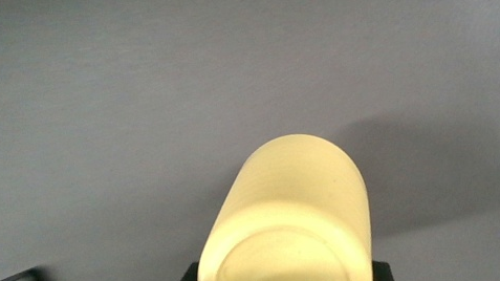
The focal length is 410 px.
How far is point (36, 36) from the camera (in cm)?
27.0
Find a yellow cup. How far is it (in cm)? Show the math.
Pixel: (285, 268)
Endpoints: (203, 251), (370, 251)
Size in the image = 370 - 203 = 167 px
Actual size: about 5.5 cm
Depth = focal length * actual size / size in the image = 410 * 5.5 / 167 = 13.5 cm
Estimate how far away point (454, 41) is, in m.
0.252
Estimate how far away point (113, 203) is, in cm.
29.0
